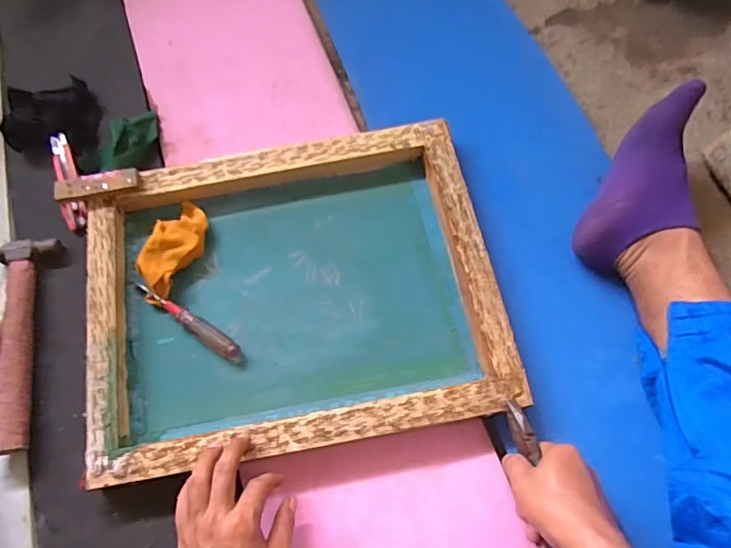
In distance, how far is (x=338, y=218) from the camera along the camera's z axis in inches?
26.41

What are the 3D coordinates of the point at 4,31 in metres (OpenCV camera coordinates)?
(-0.535, -0.361, 0.740)

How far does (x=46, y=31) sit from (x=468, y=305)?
0.709 metres

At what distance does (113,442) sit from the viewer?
53.7 cm

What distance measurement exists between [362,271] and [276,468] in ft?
0.816

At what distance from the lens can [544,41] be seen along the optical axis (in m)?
0.797

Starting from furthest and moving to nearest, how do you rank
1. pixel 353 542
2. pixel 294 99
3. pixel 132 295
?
1. pixel 294 99
2. pixel 132 295
3. pixel 353 542

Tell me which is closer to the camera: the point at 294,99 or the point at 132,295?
the point at 132,295

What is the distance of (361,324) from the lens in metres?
0.633

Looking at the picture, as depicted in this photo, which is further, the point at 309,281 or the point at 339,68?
the point at 339,68

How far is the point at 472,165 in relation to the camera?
2.287ft

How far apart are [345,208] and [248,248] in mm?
133

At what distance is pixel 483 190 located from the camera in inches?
27.08

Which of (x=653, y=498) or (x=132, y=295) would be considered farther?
(x=132, y=295)

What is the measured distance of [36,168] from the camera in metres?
0.667

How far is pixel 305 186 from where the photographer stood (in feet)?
2.209

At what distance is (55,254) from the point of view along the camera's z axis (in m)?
0.617

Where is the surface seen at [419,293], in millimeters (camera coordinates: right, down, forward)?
(64, 23, 646)

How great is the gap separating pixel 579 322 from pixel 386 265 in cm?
23.0

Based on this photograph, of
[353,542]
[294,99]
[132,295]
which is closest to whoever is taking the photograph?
[353,542]

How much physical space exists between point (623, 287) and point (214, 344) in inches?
18.54

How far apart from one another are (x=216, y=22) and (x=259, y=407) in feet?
1.875

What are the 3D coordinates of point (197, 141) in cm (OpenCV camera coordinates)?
(-23.1, -18.2, 70.7)
